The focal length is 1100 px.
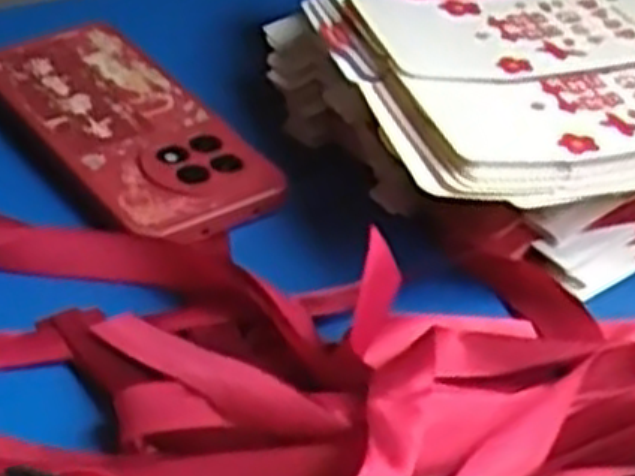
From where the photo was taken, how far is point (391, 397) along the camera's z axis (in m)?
0.341

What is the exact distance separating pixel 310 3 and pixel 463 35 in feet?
0.227

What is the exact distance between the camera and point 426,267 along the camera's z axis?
0.436 metres

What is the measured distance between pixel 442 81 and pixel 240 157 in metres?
0.087

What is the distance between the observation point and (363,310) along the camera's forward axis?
1.238 ft

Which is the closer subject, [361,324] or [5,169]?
[361,324]

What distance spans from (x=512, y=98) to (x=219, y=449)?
197 millimetres

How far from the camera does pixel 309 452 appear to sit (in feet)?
1.086

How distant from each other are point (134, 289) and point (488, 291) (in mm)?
136

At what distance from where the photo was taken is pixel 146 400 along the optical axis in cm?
34.4

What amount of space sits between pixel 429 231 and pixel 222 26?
0.165 m

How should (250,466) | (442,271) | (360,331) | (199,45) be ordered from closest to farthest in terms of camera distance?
(250,466) → (360,331) → (442,271) → (199,45)

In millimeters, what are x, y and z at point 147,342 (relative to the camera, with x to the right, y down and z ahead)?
(-60, 37, 384)

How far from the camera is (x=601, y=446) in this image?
0.340 meters

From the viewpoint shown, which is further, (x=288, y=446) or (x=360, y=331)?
(x=360, y=331)

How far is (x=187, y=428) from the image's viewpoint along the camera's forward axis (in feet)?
1.108

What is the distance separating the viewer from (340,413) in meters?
0.340

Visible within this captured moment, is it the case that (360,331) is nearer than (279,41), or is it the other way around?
(360,331)

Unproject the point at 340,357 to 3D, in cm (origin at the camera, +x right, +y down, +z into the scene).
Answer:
(0.7, 4.0, 37.4)

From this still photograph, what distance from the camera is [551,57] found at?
480 mm

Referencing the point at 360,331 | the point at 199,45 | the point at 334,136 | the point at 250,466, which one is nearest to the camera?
the point at 250,466

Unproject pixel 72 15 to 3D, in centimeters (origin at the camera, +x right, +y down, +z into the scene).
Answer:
(-12.2, -11.1, 54.3)

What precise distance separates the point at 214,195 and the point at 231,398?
128 millimetres
